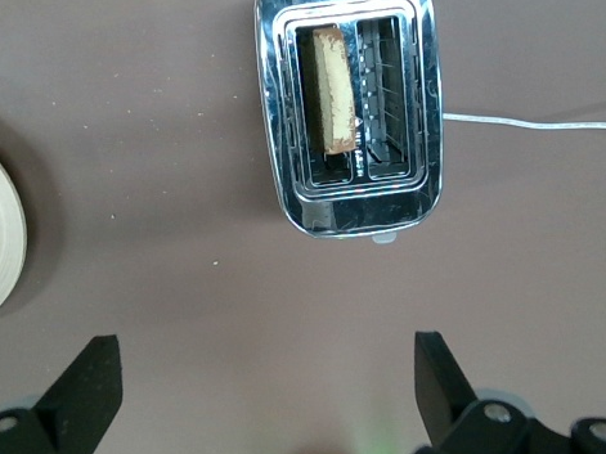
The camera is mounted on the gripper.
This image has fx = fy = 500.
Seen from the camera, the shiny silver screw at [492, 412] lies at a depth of 104 mm.
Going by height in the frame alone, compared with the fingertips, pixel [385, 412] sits lower.
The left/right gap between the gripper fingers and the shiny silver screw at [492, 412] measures 50 mm to the right.
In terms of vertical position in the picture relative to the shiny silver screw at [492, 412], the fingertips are further up.
